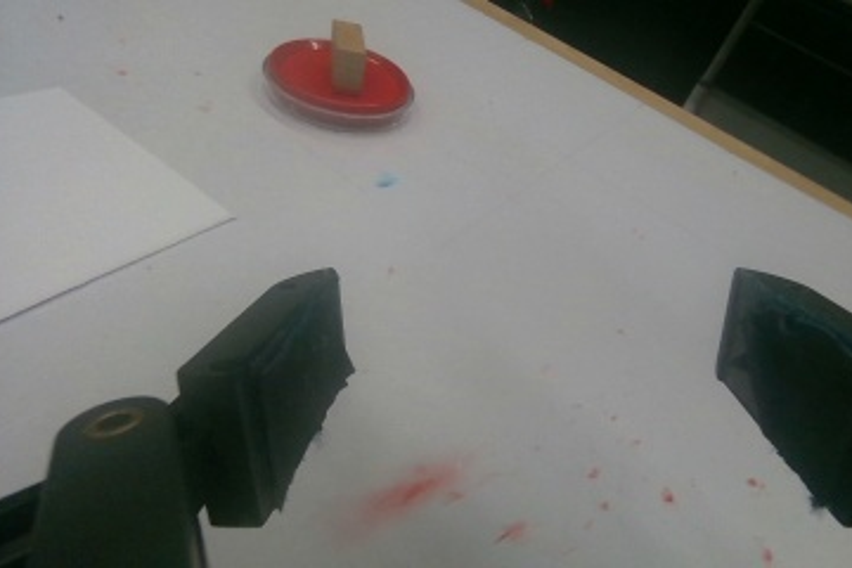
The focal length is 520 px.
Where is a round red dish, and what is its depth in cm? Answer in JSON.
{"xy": [299, 62], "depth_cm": 28.0}
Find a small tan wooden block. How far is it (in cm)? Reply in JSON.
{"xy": [346, 31], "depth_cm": 26.7}
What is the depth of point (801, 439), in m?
0.08
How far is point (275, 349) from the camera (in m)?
0.07
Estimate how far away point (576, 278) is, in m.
0.24
